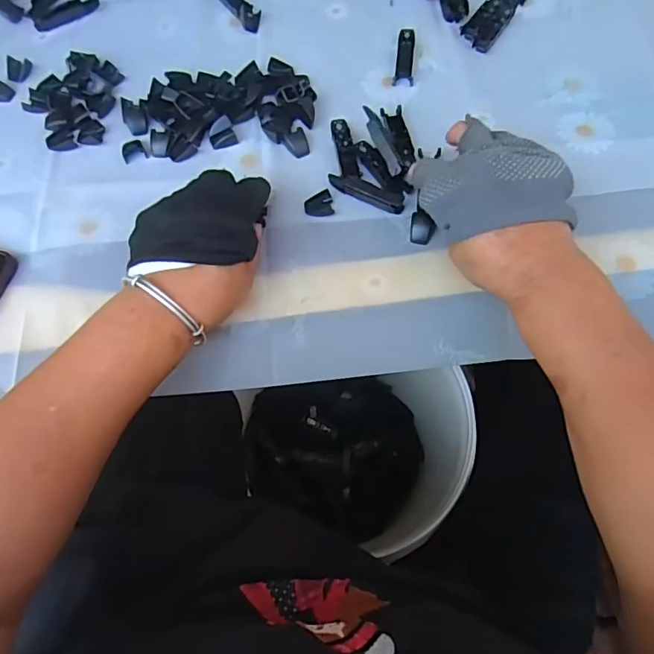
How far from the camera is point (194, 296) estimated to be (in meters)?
0.319

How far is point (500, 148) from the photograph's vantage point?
1.119ft

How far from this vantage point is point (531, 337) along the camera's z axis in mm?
316

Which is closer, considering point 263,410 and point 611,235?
point 611,235

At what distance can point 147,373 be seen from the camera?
30.3 centimetres

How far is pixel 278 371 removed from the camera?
37.5cm

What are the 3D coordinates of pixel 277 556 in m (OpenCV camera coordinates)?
(-0.036, 0.169, 0.372)

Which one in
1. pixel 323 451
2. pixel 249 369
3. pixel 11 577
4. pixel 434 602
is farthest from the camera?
pixel 323 451

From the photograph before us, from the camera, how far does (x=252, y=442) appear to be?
2.278ft

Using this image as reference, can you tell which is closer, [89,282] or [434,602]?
[434,602]

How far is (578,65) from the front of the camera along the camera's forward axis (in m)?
0.460

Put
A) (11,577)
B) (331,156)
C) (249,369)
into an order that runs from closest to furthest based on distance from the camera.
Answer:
1. (11,577)
2. (249,369)
3. (331,156)

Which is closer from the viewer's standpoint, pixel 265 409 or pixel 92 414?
pixel 92 414

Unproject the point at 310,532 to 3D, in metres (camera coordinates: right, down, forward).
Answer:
(-0.014, 0.168, 0.416)

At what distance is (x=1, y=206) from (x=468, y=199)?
1.211ft

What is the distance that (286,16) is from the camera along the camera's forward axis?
495mm

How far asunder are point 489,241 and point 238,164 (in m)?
0.221

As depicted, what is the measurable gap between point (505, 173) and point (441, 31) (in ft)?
0.746

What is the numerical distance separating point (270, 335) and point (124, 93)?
10.61 inches

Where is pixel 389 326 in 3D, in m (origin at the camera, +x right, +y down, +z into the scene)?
(0.047, 0.000, 0.377)

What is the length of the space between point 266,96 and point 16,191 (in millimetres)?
224

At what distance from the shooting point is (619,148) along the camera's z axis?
42.4 centimetres

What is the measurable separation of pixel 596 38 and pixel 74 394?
534mm
